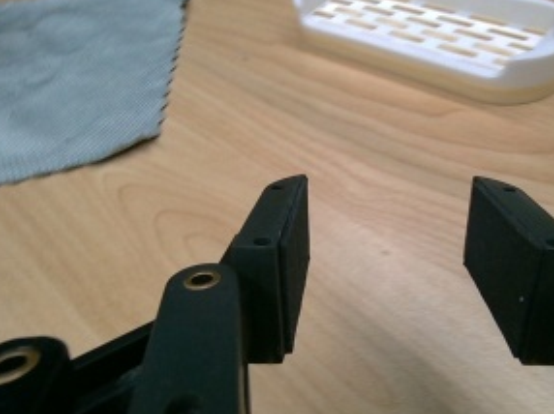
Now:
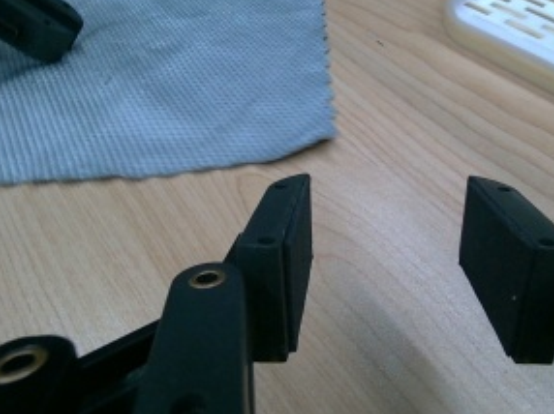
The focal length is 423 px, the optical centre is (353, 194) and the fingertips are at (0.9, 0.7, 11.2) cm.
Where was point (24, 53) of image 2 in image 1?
out of view
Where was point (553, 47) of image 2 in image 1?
[383, 34]
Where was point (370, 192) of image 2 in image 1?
[234, 179]
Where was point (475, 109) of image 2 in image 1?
[324, 96]
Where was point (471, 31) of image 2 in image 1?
[317, 34]
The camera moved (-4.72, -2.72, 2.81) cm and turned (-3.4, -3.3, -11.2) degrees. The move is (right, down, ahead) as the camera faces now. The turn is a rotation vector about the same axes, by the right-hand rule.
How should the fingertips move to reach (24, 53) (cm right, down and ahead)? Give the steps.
Same point in image 1: out of view, so can't triangulate
Depth ≈ 21.0 cm
Right of the camera ≈ -16.6 cm
Down from the camera ≈ -7.1 cm
From the fingertips = (right, down, depth) - fingertips = (-16.6, -7.1, 21.0) - (0.9, 0.7, 11.2) = (-17.5, -7.8, 9.8) cm
Would the fingertips close on that exact spot? no
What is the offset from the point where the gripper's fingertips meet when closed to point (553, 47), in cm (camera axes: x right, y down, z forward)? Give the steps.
Same point in image 1: (383, 34)
Lens distortion: small
With the camera's turn undone = (383, 34) rotated by (3.4, 3.3, 11.2) degrees = (443, 15)
Disparity in x = 443 - 553 = -110 px
Pixels from centre = 443 - 353 = 90 px
Depth = (focal length × move right - pixels from centre × move ahead) / disparity = (423 × (-4.72) - 90 × 2.81) / (-110) = (-1996.56 - 252.9) / (-110) = -2249.46 / (-110) = 20.4 cm
Right of the camera = (x - centre x) × depth / focal length = (553 - 353) × 20.4 / 423 = 9.6 cm
Down from the camera = (y - centre y) × depth / focal length = (47 - 194) × 20.4 / 423 = -7.1 cm
From the fingertips = (right, down, depth) - fingertips = (9.6, -7.1, 20.4) - (0.9, 0.7, 11.2) = (8.7, -7.8, 9.2) cm
Would the fingertips close on that exact spot? no
